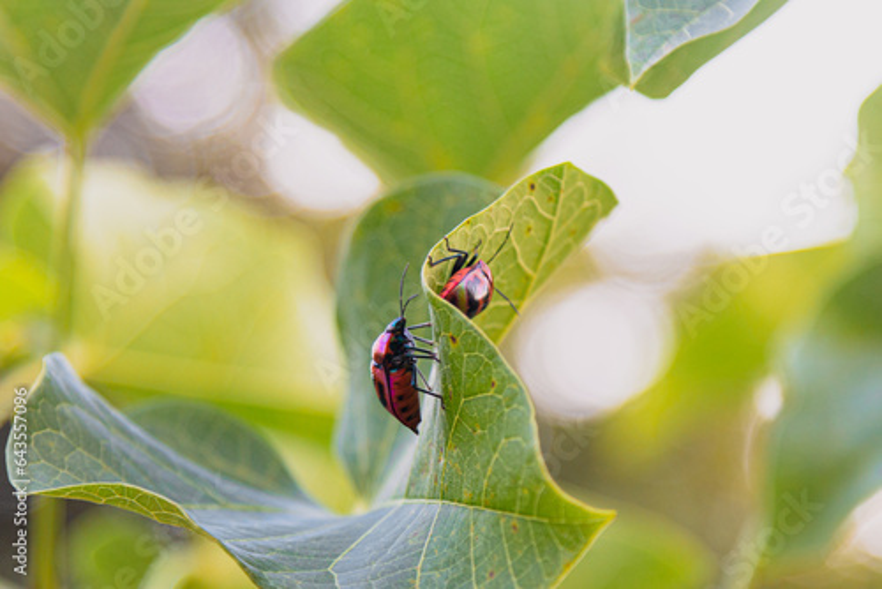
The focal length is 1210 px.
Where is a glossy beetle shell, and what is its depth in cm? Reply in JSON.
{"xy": [396, 374], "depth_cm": 19.3}
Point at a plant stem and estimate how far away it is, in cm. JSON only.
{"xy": [67, 242], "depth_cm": 22.5}
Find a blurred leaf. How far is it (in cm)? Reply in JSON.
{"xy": [380, 302], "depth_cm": 22.5}
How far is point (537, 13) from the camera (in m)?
0.222
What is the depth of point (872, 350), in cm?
23.4
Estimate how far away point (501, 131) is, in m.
0.237
